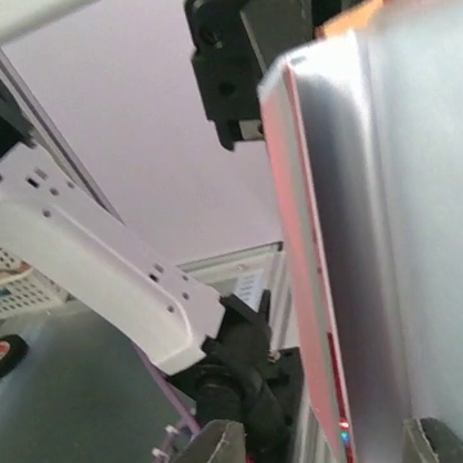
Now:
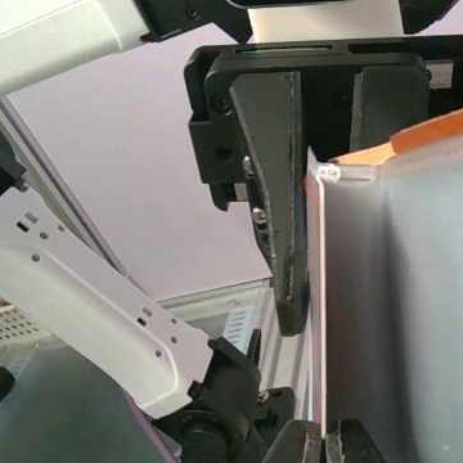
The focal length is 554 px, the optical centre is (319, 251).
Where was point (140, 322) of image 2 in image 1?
[152, 278]
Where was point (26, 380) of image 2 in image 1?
[39, 347]
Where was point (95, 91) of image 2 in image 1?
[98, 54]
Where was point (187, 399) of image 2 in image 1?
[200, 354]
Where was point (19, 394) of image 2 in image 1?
[33, 360]
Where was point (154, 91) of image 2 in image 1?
[158, 53]
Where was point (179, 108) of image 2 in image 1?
[183, 70]
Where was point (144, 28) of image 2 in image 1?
out of view
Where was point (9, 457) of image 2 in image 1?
[26, 420]
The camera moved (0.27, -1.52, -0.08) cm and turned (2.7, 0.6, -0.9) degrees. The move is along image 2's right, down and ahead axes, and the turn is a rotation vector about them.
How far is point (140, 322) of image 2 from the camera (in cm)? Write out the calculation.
In image 1: (152, 278)
Lens distortion: small
Without the rotation = (152, 278) rotated by (-2.7, -0.6, 0.9) degrees = (144, 302)
Disparity in y = 302 - 322 = -20 px
Pixels from centre = 302 - 251 = 51 px
Depth = (focal length · move down - pixels from centre · move ahead) / disparity = (554 · (-1.52) - 51 · (-0.08)) / (-20) = (-842.08 - (-4.08)) / (-20) = -838 / (-20) = 41.9 cm
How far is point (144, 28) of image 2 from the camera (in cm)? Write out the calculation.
In image 1: out of view, so can't triangulate
Depth by eye ≈ 25.0 cm
